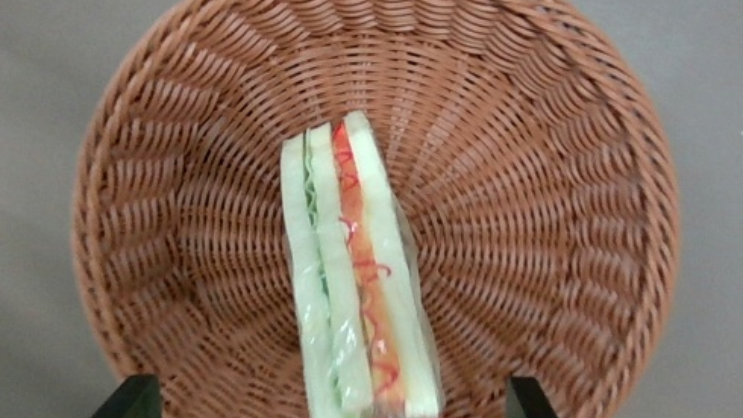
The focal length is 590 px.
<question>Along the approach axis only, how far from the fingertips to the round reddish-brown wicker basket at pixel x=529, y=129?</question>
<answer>Approximately 16.1 cm.</answer>
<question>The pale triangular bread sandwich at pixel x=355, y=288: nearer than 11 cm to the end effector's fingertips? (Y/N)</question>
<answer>Y.</answer>
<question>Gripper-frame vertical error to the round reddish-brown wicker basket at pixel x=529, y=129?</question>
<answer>Up 6.3 cm.</answer>
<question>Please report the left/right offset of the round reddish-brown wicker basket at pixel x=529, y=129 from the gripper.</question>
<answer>Right 9.2 cm.</answer>
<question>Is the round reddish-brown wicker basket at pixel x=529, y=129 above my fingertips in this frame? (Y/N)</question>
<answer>Y.</answer>
